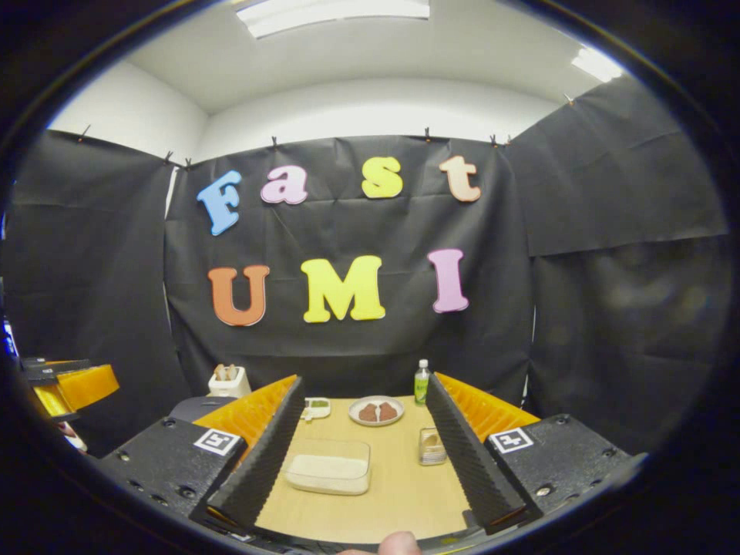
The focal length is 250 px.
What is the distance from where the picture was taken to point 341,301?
1.050m

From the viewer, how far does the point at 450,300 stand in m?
1.054

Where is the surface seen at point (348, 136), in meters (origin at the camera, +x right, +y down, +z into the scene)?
(-0.109, -0.892, 1.160)

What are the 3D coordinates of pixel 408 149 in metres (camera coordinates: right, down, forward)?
(0.211, -0.777, 1.155)

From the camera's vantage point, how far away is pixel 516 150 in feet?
3.477

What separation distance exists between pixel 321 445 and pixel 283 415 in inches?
27.10

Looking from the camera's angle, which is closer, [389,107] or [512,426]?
[512,426]

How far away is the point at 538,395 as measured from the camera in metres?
0.873

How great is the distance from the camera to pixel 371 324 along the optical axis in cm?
104.2

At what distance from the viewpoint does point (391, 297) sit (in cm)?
106.3

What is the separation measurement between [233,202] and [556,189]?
154.5 cm

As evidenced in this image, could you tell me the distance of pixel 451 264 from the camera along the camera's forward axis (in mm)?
1076

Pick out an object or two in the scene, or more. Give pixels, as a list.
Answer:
- small glass jar (432, 446)

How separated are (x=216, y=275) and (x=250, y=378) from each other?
0.564 m

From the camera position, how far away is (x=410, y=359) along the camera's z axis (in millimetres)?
1024

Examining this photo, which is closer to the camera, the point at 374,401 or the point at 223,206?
the point at 374,401

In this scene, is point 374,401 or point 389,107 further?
point 389,107

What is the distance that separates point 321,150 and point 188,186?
73.6 centimetres
